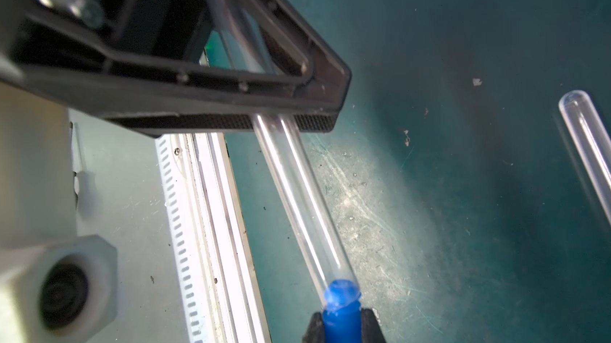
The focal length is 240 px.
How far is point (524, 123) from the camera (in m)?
0.164
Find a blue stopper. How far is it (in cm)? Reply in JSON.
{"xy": [340, 315], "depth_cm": 8.4}
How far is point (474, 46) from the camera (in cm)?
17.9
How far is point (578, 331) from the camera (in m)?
0.148
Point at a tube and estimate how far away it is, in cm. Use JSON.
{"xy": [584, 122], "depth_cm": 15.0}
